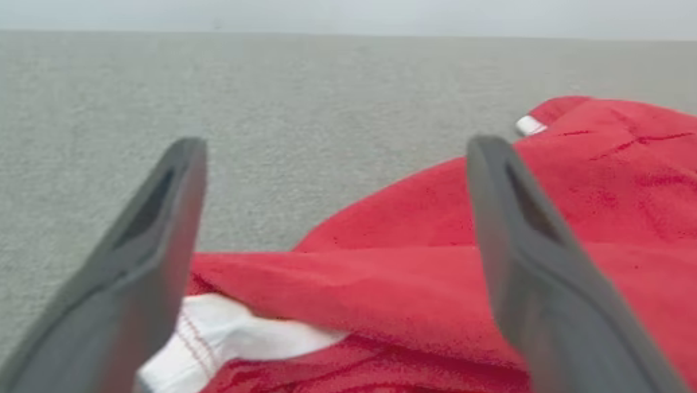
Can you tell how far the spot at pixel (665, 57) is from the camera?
21.2 in, roughly.
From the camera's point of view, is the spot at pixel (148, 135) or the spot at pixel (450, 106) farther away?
Looks like the spot at pixel (450, 106).
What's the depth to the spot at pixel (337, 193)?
Somewhere near 11.8 in.
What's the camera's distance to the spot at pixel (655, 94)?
It's roughly 18.3 in from the lens.
